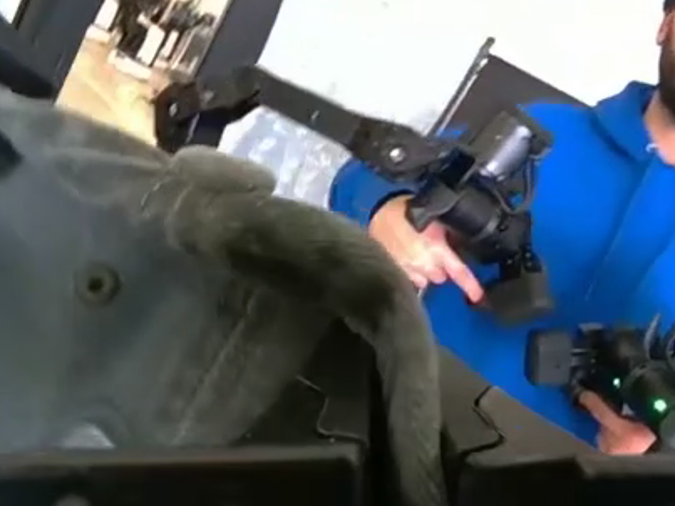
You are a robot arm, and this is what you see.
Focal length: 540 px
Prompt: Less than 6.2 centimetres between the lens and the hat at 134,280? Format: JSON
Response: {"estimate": false}

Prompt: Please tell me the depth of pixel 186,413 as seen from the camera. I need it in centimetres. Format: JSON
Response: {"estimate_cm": 11.6}

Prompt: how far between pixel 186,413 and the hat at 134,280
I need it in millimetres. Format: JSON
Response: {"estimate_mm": 32}

